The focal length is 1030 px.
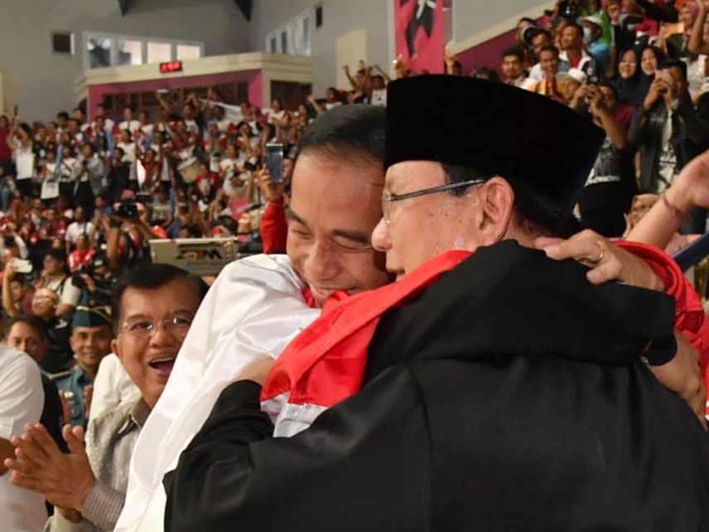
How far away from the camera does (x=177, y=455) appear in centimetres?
125

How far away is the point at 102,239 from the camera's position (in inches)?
514

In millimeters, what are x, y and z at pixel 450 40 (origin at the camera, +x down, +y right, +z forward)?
(-3294, 1408, 14952)

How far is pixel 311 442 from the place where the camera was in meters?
0.97

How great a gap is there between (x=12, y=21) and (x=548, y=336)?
22.0 meters

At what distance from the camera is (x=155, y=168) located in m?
15.4

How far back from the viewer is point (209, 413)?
3.82 ft

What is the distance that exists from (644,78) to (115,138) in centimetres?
1138

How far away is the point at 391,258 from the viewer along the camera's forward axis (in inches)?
47.3

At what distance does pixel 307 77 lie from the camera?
64.7ft

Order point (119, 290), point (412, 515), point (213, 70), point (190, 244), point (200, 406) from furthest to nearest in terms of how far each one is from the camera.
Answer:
1. point (213, 70)
2. point (190, 244)
3. point (119, 290)
4. point (200, 406)
5. point (412, 515)

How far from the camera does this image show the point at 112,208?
14.9 metres

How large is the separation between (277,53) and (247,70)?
32.3 inches

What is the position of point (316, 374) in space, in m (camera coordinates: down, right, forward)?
(0.11, -0.04, 1.04)

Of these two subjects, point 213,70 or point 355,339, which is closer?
point 355,339

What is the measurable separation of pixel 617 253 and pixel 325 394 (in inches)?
14.2

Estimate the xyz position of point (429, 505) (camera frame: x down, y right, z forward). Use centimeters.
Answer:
(22, 7, 95)

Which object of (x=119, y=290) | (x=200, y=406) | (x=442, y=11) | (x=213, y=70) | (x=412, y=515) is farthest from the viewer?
(x=213, y=70)

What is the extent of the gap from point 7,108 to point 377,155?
20.3 metres

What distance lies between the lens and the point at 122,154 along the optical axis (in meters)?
15.9

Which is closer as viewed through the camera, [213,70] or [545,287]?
[545,287]

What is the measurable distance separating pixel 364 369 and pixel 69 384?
4713mm

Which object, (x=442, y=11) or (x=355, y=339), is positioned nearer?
(x=355, y=339)
